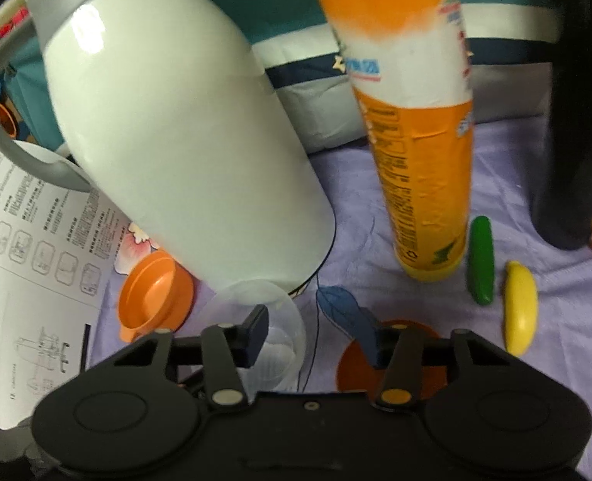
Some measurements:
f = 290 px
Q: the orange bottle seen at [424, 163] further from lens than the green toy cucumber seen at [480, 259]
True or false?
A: False
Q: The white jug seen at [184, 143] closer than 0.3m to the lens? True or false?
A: True
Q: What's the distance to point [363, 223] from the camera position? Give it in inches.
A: 9.8
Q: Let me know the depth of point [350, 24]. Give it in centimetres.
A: 7.6
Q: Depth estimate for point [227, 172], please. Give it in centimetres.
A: 15.7
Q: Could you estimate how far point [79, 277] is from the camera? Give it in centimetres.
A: 32.0
